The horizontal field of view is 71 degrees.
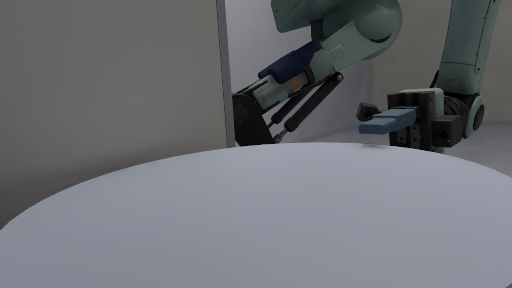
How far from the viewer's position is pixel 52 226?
215mm

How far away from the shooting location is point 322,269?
142 millimetres

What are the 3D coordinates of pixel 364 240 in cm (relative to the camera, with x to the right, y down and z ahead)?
(4.9, 4.4, 16.4)

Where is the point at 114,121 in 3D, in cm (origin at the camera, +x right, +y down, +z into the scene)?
(-14.9, -2.4, 37.9)

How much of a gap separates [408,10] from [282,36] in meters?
1.60

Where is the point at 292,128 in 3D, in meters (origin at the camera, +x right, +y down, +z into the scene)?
(0.081, -0.034, 0.797)

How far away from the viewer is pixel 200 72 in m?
0.47

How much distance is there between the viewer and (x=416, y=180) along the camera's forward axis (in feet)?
0.80

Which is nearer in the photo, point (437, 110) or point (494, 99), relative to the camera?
point (437, 110)

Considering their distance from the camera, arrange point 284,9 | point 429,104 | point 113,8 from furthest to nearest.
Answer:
point 284,9 > point 429,104 > point 113,8

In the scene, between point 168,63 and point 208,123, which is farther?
point 208,123

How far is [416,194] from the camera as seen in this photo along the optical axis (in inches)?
8.54

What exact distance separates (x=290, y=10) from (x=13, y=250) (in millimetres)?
772

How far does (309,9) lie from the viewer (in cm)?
74.5

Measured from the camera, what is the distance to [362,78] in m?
3.53

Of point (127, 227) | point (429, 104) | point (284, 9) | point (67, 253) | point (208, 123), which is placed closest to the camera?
point (67, 253)

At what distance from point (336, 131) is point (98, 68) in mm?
2915

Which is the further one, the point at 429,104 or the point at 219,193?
the point at 429,104

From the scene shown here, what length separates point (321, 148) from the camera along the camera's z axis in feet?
1.23

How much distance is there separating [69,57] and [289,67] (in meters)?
0.49

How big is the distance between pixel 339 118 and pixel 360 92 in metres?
0.51

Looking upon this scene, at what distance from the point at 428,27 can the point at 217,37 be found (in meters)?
3.33

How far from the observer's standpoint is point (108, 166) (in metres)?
0.38
